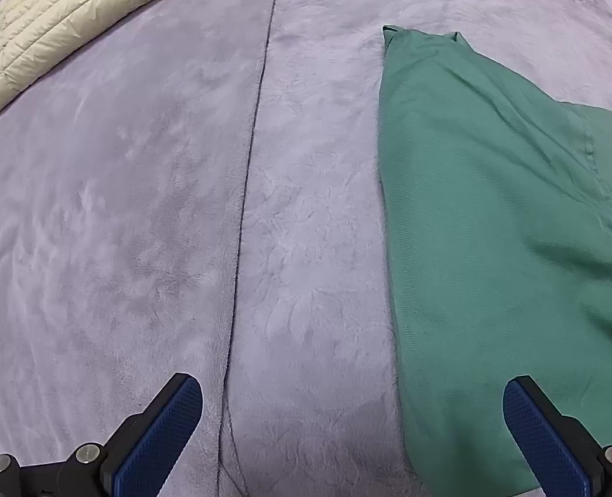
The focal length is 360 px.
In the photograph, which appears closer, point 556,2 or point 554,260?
point 554,260

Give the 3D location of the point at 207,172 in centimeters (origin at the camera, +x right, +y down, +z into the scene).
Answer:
(-7.6, -5.8, 26.6)

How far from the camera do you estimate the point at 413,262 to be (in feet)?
0.726

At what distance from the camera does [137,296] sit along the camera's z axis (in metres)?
0.250

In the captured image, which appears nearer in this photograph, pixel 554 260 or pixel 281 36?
pixel 554 260

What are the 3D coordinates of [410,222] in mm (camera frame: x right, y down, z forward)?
(68, -18, 230)

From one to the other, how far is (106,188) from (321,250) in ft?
0.646

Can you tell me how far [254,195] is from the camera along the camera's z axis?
254mm

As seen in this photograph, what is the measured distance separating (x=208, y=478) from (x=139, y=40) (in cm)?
42.4

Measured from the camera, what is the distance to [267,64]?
293mm

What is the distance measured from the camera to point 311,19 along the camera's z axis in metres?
0.326

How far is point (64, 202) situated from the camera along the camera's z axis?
0.937 ft

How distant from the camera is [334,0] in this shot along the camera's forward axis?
1.083ft

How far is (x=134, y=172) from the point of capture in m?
0.276

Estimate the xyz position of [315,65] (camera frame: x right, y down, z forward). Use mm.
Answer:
(5, -162, 292)

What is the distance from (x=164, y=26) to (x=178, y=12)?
23mm

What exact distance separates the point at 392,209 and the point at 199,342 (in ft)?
0.524

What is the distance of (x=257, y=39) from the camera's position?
307mm

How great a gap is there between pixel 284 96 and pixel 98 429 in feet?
1.008

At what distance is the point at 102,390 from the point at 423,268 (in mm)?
253
